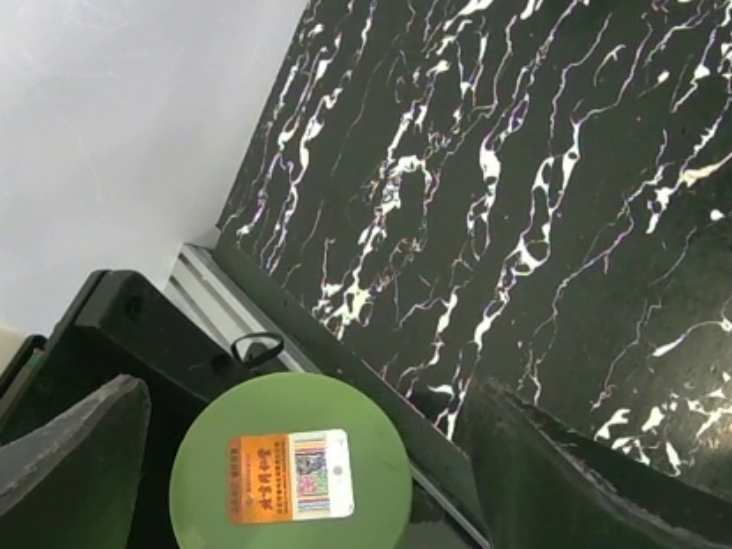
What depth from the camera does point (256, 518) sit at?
138 mm

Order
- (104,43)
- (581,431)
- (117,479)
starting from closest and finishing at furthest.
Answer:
(117,479) → (581,431) → (104,43)

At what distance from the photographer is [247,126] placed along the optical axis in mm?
758

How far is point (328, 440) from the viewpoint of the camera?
0.471ft

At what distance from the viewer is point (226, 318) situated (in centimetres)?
68.2

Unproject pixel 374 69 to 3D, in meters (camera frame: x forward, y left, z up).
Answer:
(0.597, -0.007, 0.176)

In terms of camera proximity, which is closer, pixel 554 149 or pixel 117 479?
pixel 117 479

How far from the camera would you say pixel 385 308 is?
1.742 ft

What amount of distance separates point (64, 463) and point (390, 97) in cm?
51.0

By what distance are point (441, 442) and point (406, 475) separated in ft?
1.110

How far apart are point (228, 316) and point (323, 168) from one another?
17.8cm

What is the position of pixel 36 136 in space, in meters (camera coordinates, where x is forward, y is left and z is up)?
(0.646, 0.320, 0.133)

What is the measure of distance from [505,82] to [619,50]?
8.3cm

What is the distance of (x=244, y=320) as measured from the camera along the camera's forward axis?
65.8 centimetres

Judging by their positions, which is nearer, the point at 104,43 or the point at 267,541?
the point at 267,541

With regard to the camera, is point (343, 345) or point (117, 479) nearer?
point (117, 479)

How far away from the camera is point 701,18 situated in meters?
0.393

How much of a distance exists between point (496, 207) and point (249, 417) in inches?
13.81

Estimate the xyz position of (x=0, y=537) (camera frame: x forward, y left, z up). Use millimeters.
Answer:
(79, 44, -32)

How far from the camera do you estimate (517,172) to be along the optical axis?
18.31 inches

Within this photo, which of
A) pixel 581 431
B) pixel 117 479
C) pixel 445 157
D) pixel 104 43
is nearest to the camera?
pixel 117 479

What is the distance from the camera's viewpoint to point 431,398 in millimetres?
481

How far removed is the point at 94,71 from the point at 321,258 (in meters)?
0.293
